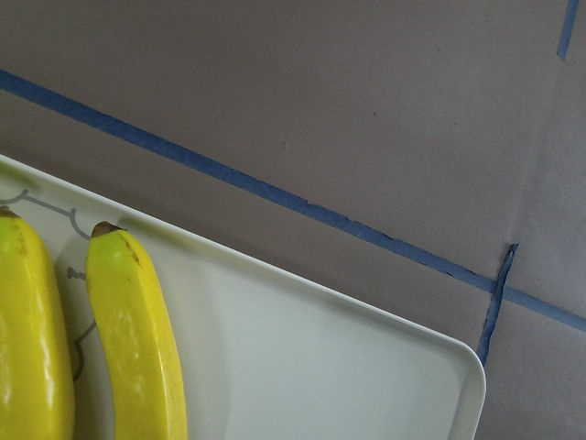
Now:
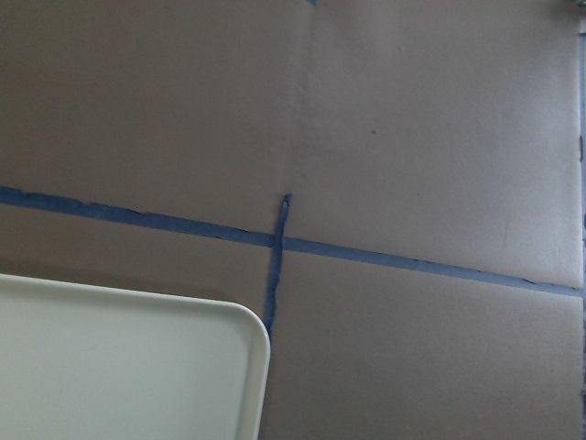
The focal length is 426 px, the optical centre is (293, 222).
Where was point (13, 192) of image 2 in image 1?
[301, 200]
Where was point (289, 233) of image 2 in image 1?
[510, 282]
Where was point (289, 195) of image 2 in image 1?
[516, 245]
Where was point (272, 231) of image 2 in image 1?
[495, 277]
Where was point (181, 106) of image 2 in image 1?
[438, 145]
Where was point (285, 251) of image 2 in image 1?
[504, 300]
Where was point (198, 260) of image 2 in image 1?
[430, 292]
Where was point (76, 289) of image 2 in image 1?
[337, 297]
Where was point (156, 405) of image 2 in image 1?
[378, 420]
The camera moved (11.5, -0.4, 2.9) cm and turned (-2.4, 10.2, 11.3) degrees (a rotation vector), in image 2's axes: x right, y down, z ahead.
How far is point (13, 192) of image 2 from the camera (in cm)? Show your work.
In image 1: (301, 200)
Lens distortion: small
Corrected for the turn = (301, 200) rotated by (2.4, -10.2, -11.3) degrees = (219, 188)
Parallax in x = 219 − 13 = 206 px
Pixels from centre = 219 − 293 = -74 px
Depth = (focal length × move right − pixels from centre × move ahead) / parallax = (426 × 11.5 − (-74) × 2.9) / 206 = (4899 − (-214.6)) / 206 = 5113.6 / 206 = 24.8 cm
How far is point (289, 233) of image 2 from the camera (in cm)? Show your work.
In image 1: (510, 282)
Lens distortion: small
Corrected for the turn = (510, 282) rotated by (2.4, -10.2, -11.3) degrees = (427, 227)
Parallax in x = 427 − 289 = 138 px
Pixels from centre = 427 − 293 = 134 px
Depth = (focal length × move right − pixels from centre × move ahead) / parallax = (426 × 11.5 − 134 × 2.9) / 138 = (4899 − 388.6) / 138 = 4510.4 / 138 = 32.7 cm
